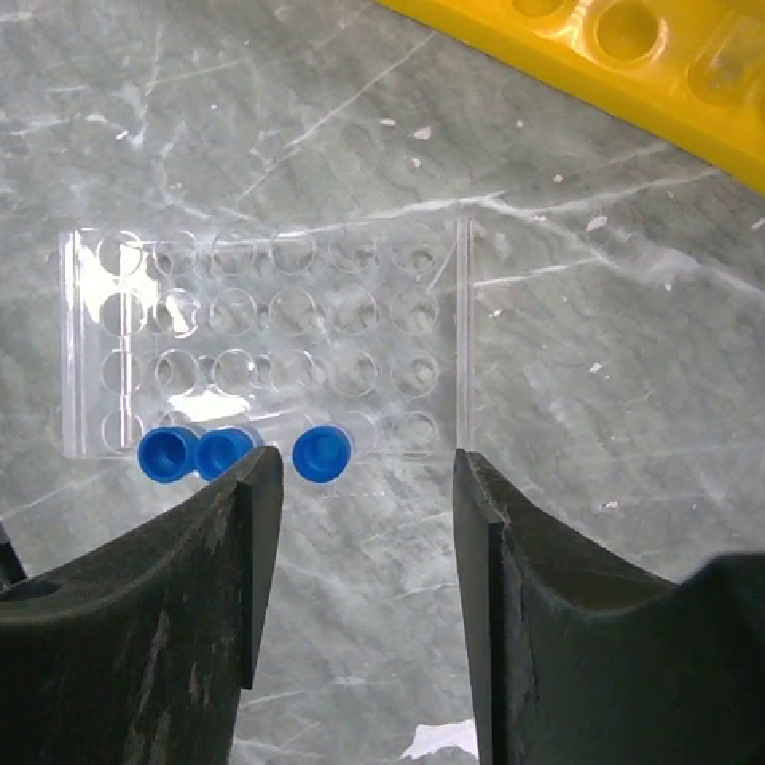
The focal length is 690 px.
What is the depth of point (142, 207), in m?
0.255
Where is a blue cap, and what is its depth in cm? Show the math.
Pixel: (322, 453)
Edges: (321, 426), (321, 482)
Span in pixels = 482 - 426 = 56 px
Physical span: about 1.4 cm
Distance = focal length * physical span / span in pixels = 690 * 1.4 / 56 = 17.2 cm
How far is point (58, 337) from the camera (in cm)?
26.1
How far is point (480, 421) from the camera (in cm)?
24.1
